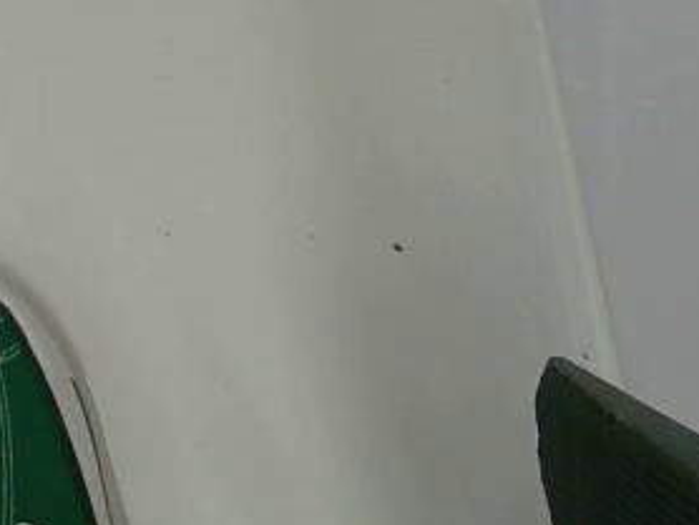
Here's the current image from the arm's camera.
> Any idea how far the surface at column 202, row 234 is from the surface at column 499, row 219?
approximately 5.1 inches
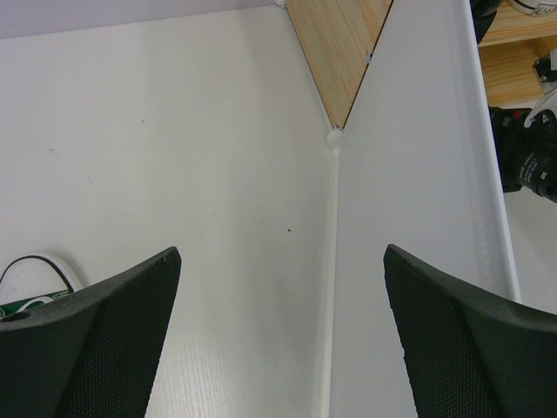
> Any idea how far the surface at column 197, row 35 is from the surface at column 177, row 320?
approximately 17.9 inches
